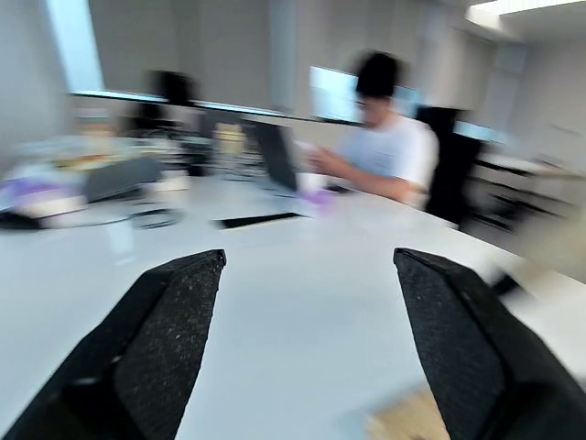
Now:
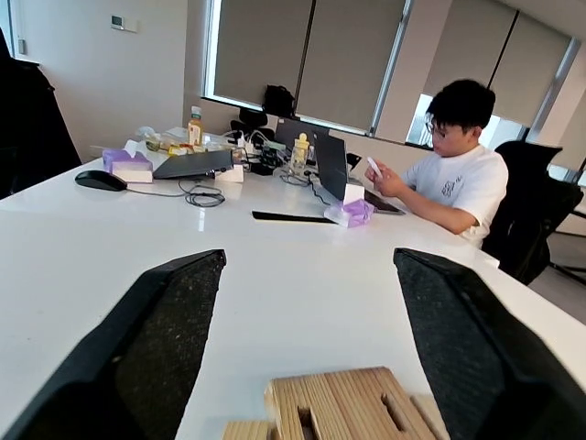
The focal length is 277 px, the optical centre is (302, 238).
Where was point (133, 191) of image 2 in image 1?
[65, 224]
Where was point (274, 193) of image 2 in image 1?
[223, 195]
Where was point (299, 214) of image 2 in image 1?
[264, 213]
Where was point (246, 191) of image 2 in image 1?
[194, 198]
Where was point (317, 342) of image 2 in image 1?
[355, 345]
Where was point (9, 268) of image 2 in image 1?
out of view
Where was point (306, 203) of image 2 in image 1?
[263, 200]
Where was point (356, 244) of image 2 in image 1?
[330, 232]
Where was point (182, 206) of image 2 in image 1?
[132, 231]
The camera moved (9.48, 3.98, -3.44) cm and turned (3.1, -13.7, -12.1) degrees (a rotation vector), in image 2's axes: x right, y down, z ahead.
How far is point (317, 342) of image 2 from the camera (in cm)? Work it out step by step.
Same point in image 1: (355, 345)
Lens distortion: small
Without the rotation = (355, 345) rotated by (-3.1, 13.7, 12.1) degrees = (402, 388)
Parallax in x = 402 - 317 = 85 px
Pixels from centre = 402 - 302 = 100 px
Depth = (focal length × move right - pixels from centre × move ahead) / parallax = (277 × 9.48 - 100 × (-3.44)) / 85 = (2625.96 - (-344)) / 85 = 2969.96 / 85 = 34.9 cm
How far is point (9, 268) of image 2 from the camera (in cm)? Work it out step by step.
Same point in image 1: out of view, so can't triangulate
Depth ≈ 35.2 cm
